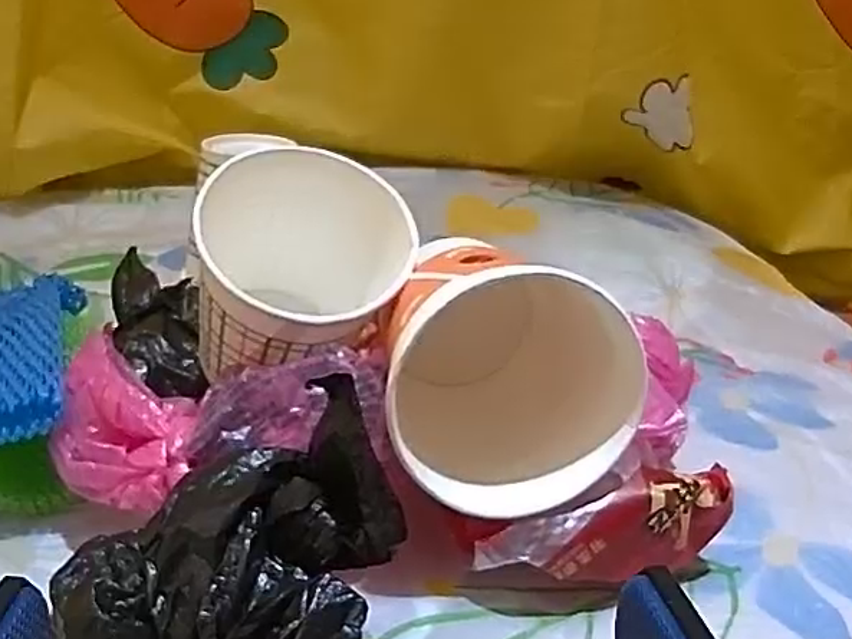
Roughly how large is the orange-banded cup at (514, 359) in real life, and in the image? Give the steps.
True size ≈ 7.2 cm
Opposite edges: (462, 512), (547, 266)
Size in the image = √((547 - 462)² + (512 - 266)²) = 260 px
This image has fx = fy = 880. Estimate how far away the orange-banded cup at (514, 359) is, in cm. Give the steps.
Distance = focal length × true size / size in the image = 880 × 7.2 / 260 = 24.4 cm
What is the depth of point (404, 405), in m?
0.234
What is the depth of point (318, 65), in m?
0.588
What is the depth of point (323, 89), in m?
0.594
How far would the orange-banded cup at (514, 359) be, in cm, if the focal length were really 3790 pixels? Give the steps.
Distance = focal length × true size / size in the image = 3790 × 7.2 / 260 = 105.0 cm
